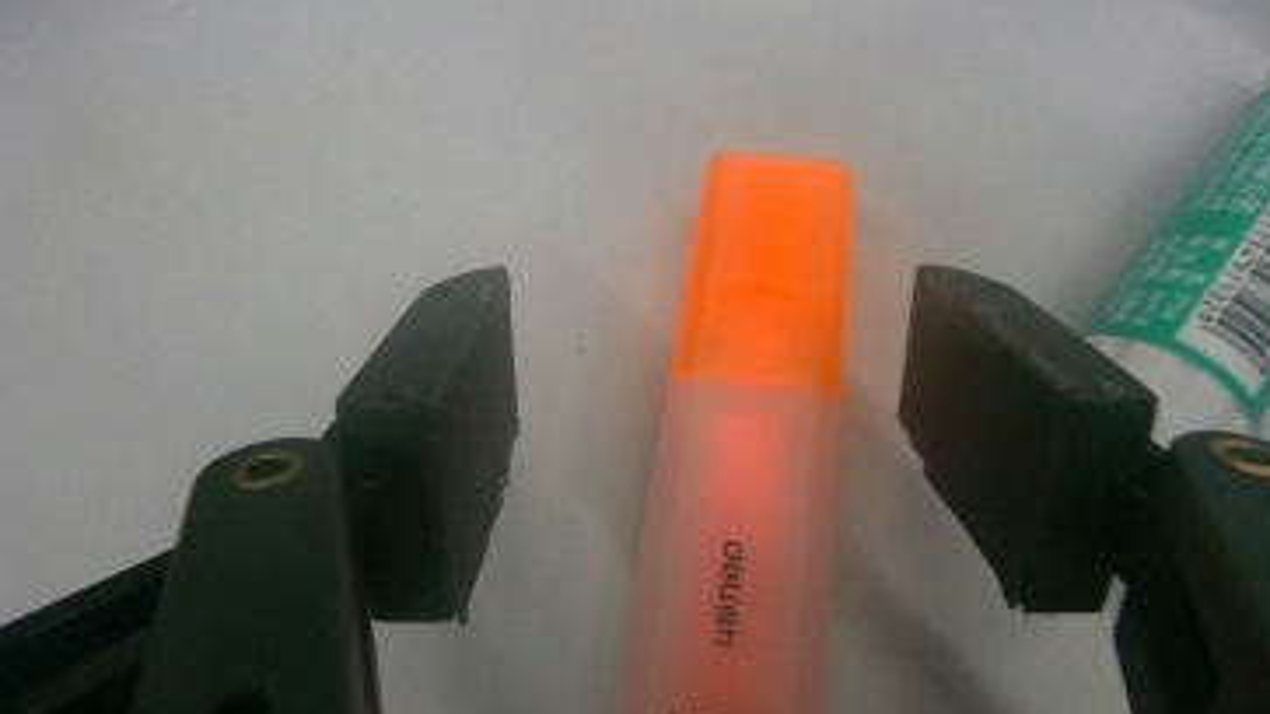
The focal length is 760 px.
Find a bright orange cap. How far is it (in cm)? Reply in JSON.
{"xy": [767, 267], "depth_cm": 11.1}
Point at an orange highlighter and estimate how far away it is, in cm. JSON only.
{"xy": [725, 652], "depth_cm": 9.0}
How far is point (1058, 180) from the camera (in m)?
0.134
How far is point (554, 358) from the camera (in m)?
0.125
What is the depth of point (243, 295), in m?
0.133
